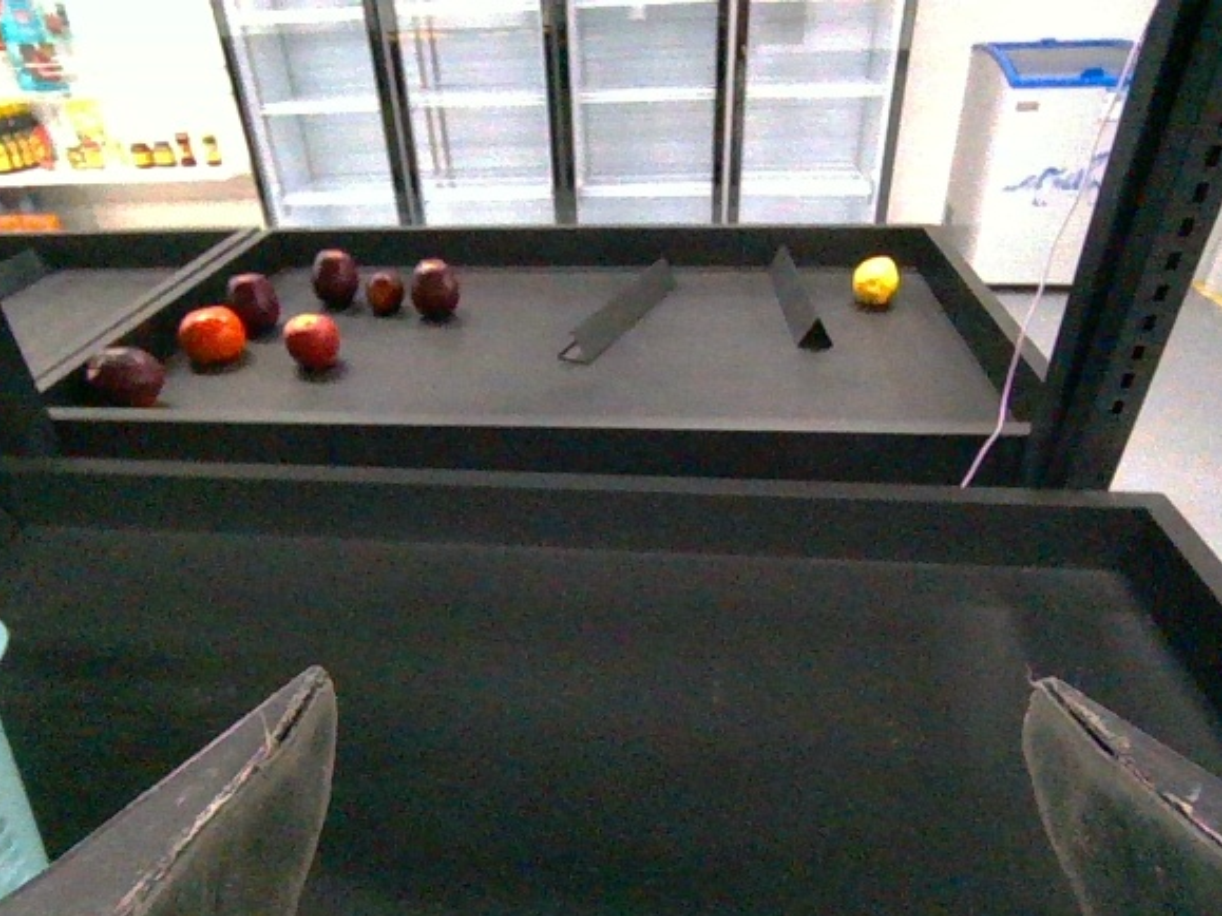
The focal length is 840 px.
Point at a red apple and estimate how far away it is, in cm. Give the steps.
Location: (433, 279)
Edges: (435, 258), (435, 319)
Size in pixels = 319 - 258 = 61 px
Physical size: about 9.7 cm
Distance = focal length * physical size / size in pixels = 840 * 9.7 / 61 = 133.6 cm
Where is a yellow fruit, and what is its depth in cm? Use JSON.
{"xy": [874, 275], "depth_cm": 133.5}
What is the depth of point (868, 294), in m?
1.35
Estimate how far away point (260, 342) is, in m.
1.28
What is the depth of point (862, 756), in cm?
60.8
